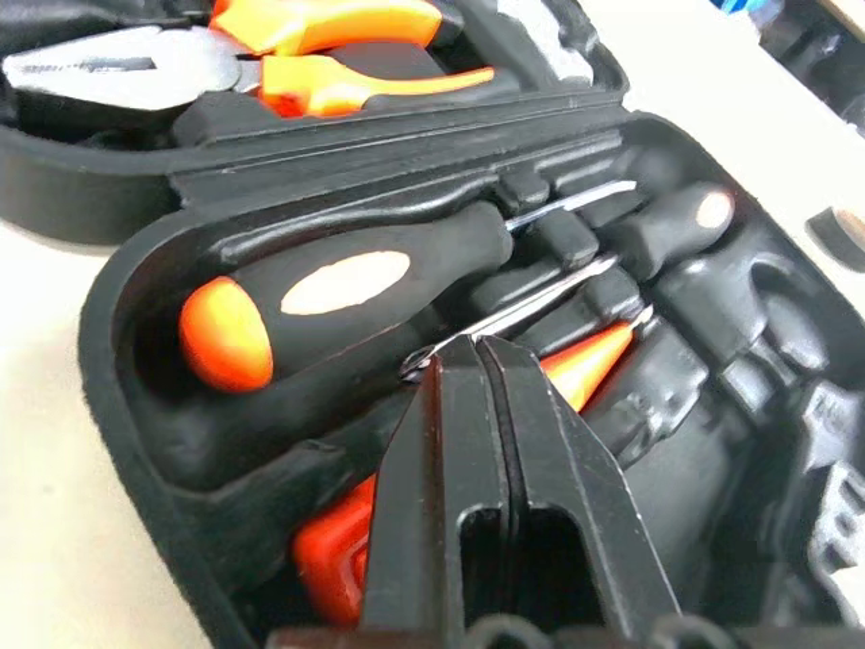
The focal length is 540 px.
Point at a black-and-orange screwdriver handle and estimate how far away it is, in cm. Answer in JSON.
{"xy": [302, 304], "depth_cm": 10.2}
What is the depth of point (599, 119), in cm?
19.3
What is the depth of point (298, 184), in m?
0.11
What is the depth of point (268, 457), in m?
0.10
